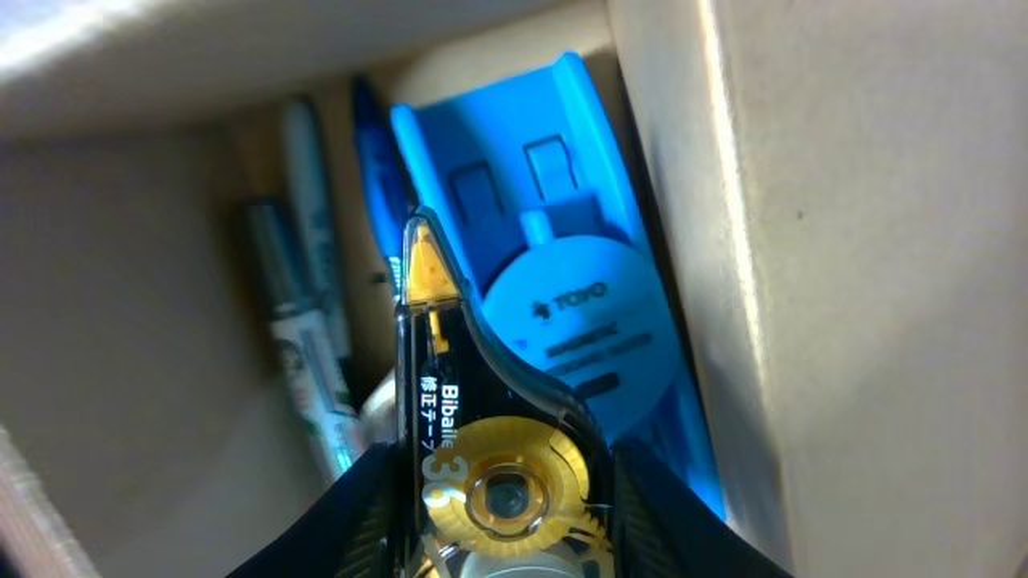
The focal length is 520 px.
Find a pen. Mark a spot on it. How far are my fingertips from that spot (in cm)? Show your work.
Where the fingertips would meet: pixel (508, 478), depth ≈ 9.5 cm
Pen: pixel (305, 154), depth ≈ 16.7 cm
Forward = object depth - fingertip depth = 16.7 - 9.5 = 7.2 cm
Right of the fingertips ≈ -6.5 cm
Down from the fingertips ≈ -7.7 cm
Straight-line distance = √(forward² + right² + down²) = √(7.2² + (-6.5)² + (-7.7)²) = 12.4 cm
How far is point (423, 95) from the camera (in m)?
0.161
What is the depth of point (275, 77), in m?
0.136
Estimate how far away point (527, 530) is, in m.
0.081
